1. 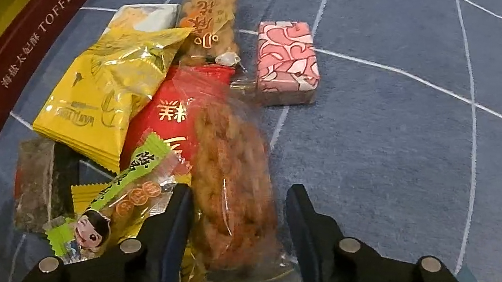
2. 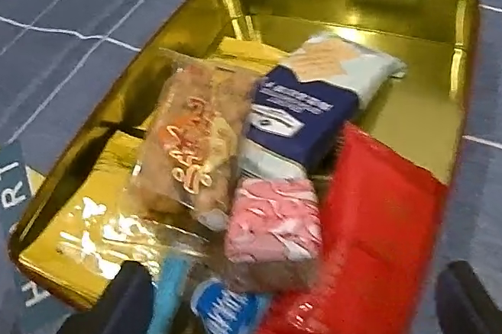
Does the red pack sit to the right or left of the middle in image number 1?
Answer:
Left
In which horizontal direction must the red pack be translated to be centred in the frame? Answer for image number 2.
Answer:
Left
